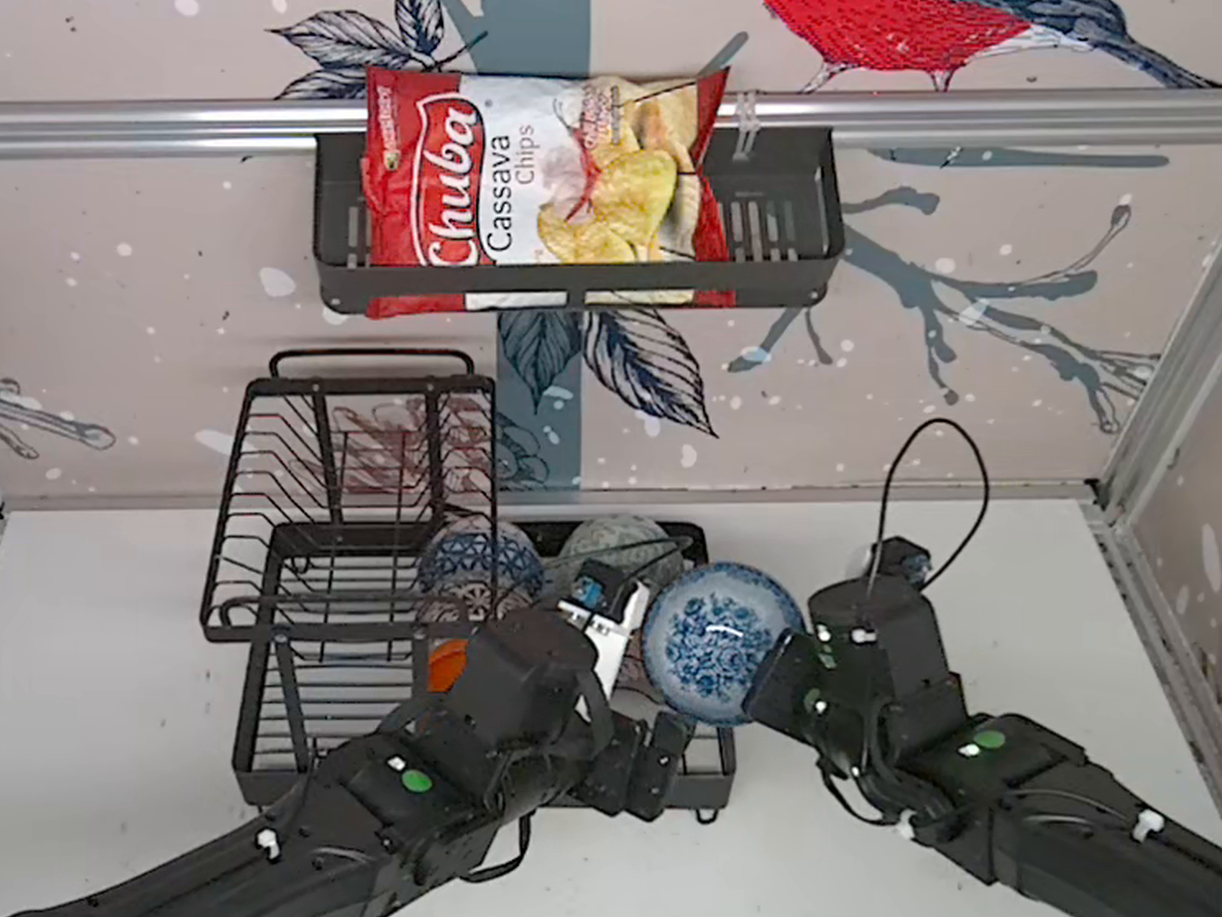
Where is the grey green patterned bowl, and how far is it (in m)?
(618, 539), 1.129 m
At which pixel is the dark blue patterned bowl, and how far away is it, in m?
(482, 562), 1.140 m
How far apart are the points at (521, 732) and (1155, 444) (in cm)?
92.4
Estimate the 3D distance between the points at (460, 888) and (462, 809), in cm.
38.3
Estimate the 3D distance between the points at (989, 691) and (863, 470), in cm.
29.5
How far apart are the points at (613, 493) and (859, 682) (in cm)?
66.8
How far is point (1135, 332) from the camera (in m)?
1.153
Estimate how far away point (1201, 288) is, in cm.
110.2
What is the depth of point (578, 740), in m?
0.711
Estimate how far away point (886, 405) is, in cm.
122.9
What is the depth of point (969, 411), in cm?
122.9
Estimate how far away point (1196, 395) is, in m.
1.167
